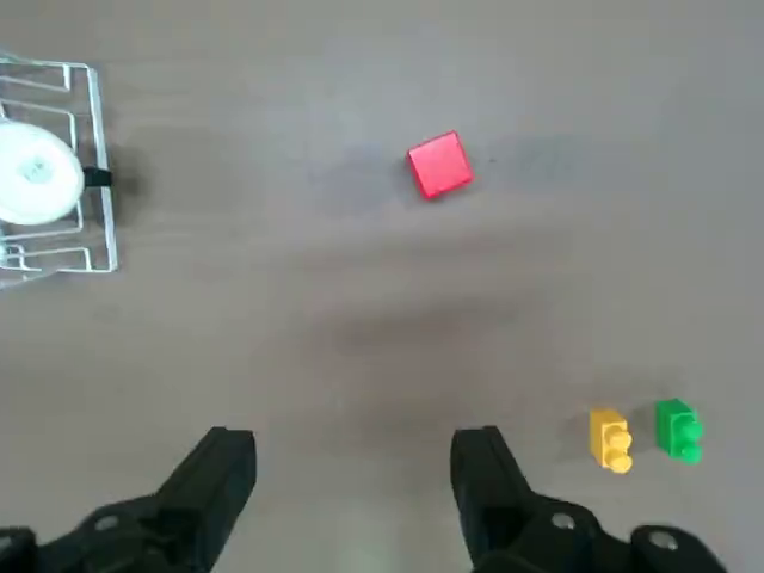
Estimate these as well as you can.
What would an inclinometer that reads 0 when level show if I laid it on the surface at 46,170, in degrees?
43
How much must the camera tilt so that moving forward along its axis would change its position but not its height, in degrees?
77
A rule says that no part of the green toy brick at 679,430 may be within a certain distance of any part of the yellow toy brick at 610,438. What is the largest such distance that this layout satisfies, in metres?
0.05
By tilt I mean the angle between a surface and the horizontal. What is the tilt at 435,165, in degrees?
1
